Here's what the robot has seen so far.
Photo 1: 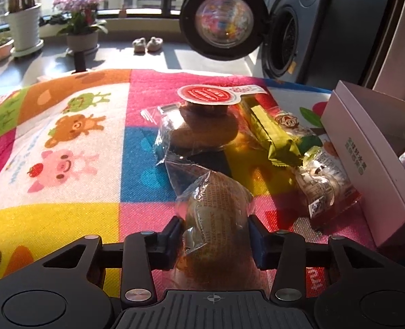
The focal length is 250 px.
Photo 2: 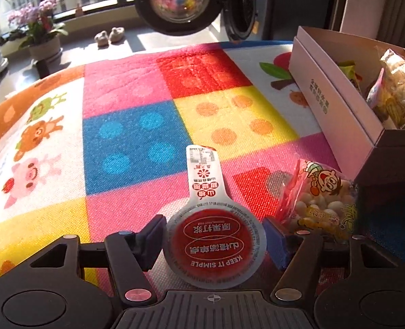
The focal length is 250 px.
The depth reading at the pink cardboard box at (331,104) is 8 inches.
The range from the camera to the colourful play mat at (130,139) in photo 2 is 9 inches.
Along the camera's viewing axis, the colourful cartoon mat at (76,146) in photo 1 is 9 inches out.
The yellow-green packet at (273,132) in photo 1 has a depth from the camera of 9 inches.
